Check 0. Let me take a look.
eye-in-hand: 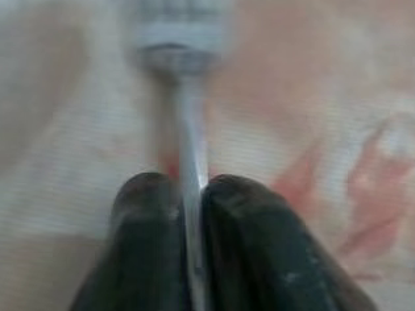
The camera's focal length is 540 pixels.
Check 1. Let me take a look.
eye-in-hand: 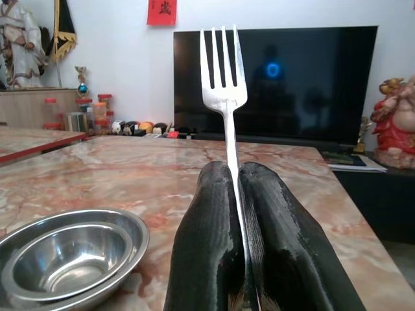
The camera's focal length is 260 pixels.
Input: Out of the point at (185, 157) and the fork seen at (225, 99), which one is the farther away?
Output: point at (185, 157)
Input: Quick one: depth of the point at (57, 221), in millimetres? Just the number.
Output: 356
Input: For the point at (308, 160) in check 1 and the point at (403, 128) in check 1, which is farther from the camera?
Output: point at (403, 128) in check 1
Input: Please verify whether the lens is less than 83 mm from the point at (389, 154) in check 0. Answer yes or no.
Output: No.
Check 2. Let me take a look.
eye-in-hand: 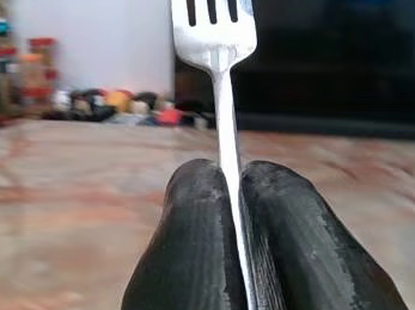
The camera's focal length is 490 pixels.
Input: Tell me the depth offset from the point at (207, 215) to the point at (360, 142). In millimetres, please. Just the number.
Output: 809
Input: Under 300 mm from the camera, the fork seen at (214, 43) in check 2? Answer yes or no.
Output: Yes.
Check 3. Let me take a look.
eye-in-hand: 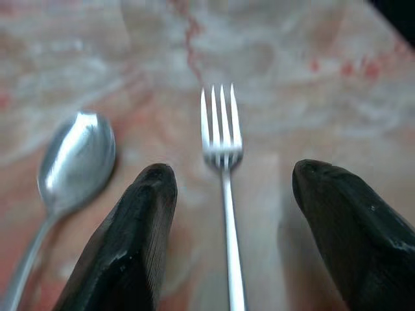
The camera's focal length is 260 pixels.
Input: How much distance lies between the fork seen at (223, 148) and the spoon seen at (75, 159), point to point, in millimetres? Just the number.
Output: 79
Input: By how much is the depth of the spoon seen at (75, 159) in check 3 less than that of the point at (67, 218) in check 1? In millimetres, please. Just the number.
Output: 233
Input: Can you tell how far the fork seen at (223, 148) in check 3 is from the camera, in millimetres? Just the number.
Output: 151
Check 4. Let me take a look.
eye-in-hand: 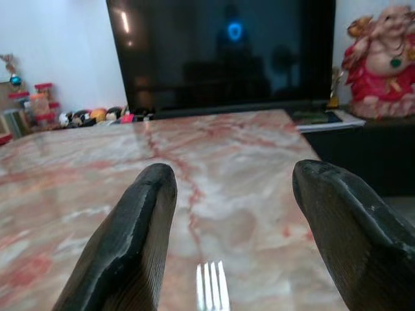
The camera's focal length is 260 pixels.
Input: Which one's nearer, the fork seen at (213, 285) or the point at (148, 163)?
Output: fork seen at (213, 285)
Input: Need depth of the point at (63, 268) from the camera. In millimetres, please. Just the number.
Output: 269
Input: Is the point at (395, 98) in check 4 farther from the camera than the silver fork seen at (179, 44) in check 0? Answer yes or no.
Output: Yes.
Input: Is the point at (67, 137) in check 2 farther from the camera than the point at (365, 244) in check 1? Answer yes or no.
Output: Yes.
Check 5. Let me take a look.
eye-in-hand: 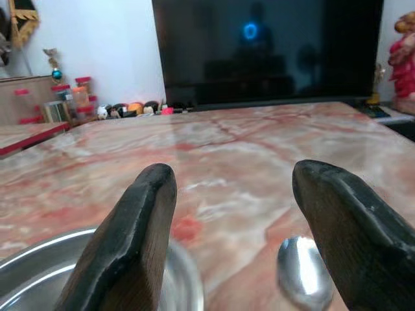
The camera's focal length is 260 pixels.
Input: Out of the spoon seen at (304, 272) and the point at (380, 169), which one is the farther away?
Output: point at (380, 169)
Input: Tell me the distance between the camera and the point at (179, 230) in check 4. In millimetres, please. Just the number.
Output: 305
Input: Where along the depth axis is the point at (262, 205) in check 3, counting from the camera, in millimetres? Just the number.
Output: 125
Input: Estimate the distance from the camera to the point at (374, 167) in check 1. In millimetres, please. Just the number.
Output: 1195
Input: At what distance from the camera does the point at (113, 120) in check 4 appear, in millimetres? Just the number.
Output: 1482
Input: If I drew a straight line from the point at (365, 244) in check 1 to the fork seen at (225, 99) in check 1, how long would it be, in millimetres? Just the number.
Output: 382
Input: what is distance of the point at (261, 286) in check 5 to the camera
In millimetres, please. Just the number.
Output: 213
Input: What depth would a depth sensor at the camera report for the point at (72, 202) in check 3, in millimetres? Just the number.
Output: 125
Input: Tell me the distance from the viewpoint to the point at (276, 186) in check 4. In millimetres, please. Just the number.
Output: 373
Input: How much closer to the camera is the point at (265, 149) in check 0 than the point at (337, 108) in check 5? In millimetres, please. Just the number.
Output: 625
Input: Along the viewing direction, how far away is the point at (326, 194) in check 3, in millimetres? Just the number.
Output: 77
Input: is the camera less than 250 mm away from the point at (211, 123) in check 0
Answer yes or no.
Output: Yes.
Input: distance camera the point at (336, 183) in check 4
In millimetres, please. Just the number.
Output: 75
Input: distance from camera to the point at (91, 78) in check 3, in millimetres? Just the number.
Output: 226
